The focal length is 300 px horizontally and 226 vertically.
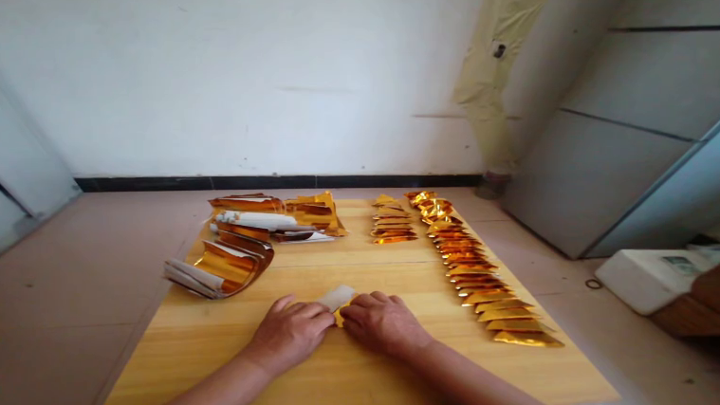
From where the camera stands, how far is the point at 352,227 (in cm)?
65.3

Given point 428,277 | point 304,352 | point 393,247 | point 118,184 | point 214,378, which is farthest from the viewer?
point 118,184

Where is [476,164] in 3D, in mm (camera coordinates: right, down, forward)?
(724, -309, 1925)

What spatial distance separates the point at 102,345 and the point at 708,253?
2.249 m

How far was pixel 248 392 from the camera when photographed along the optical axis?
287 millimetres

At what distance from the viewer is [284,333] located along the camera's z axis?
342 mm

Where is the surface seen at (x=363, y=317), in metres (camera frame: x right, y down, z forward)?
(0.004, 0.198, 0.376)

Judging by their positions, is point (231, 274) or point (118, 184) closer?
point (231, 274)

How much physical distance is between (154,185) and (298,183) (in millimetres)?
865

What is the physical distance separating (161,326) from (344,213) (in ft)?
1.453

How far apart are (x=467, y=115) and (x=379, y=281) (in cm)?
156.1

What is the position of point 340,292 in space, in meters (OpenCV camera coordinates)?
(-0.031, 0.195, 0.475)

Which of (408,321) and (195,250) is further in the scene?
(195,250)

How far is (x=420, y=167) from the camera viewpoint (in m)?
1.868

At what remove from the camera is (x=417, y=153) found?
180.4 cm

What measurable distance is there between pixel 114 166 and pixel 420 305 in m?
1.951

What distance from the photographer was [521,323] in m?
0.438

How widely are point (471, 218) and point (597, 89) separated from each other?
0.874m

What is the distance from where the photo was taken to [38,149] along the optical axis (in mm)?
1413

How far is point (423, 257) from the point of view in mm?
576

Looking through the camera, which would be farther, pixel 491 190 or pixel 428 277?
pixel 491 190

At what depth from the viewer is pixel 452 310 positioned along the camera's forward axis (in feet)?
1.498

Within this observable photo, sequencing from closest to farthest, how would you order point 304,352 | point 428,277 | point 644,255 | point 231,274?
point 304,352
point 231,274
point 428,277
point 644,255
